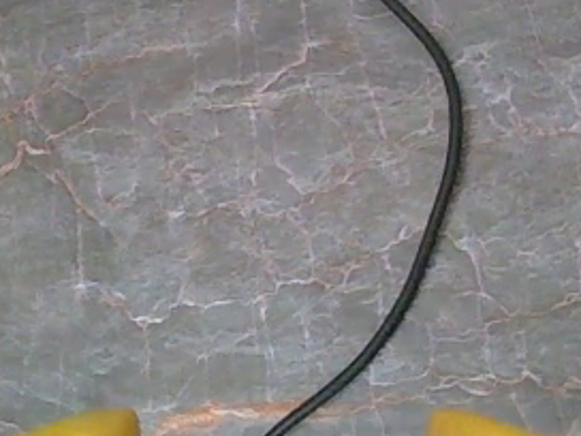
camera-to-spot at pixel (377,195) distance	21.6 centimetres
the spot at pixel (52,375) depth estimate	25.7 centimetres
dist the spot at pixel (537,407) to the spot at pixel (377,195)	6.3 centimetres
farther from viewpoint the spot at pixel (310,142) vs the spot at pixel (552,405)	the spot at pixel (310,142)
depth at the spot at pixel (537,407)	19.3 centimetres
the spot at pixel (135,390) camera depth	24.2 centimetres
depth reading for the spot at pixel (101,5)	26.7 centimetres
